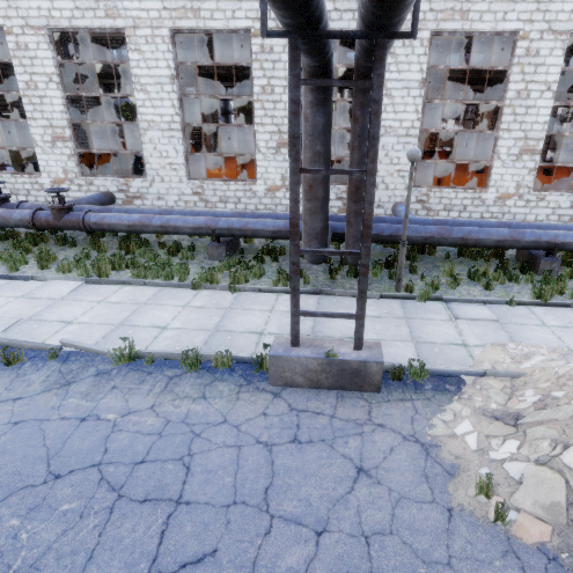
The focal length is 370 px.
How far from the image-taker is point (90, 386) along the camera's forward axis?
6127 mm

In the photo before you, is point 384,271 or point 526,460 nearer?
point 526,460

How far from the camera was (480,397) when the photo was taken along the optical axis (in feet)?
17.8

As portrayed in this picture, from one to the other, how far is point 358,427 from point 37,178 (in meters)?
17.2

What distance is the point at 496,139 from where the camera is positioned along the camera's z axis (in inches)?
512

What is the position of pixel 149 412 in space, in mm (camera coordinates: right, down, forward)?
(-1924, 1811, 5509)

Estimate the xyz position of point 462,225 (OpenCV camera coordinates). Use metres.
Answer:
(5.48, -1.90, 11.02)

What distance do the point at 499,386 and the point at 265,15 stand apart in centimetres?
610

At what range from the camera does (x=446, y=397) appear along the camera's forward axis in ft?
18.2

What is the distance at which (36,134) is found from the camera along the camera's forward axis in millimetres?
15668

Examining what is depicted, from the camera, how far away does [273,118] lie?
13916mm

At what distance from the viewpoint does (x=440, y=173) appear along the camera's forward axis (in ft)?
53.7

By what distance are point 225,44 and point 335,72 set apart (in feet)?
29.3

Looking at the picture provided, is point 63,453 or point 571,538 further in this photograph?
point 63,453

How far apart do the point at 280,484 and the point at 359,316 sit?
249 centimetres

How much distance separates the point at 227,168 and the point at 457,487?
653 inches

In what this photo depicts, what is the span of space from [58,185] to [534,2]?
18.8 meters

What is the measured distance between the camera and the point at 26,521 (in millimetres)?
4079

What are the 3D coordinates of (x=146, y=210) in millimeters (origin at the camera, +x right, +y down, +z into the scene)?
(-4501, -2491, 12590)

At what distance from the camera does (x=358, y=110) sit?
6.93 metres

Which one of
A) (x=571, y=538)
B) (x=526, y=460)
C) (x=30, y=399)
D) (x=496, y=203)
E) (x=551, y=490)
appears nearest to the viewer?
(x=571, y=538)

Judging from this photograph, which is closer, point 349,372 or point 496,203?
point 349,372

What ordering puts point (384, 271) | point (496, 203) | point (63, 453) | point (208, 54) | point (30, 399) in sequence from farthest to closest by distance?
point (208, 54), point (496, 203), point (384, 271), point (30, 399), point (63, 453)
